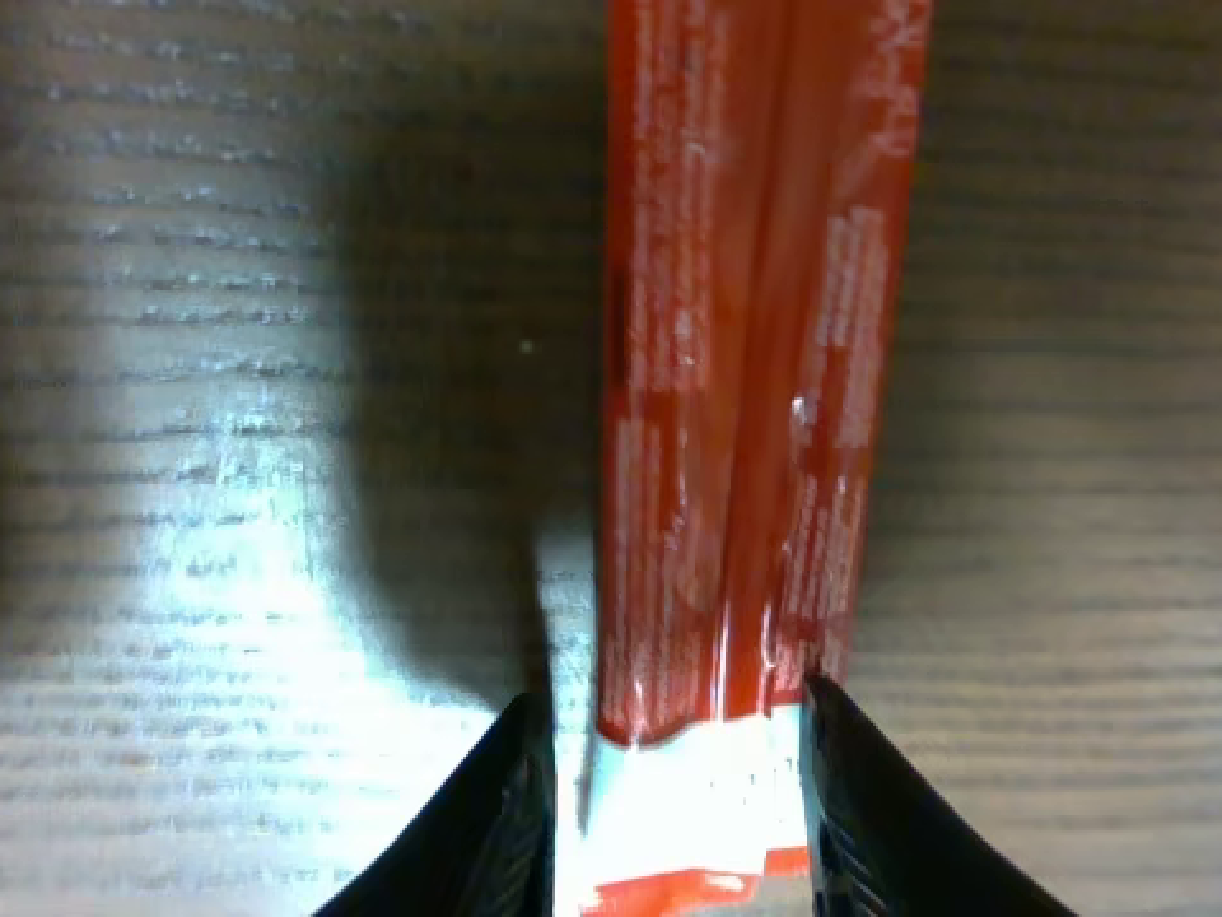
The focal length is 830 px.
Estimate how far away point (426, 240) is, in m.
0.08
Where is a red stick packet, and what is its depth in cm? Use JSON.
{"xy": [762, 110], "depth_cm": 7.4}
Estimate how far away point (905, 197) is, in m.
0.08
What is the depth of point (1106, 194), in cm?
8.3
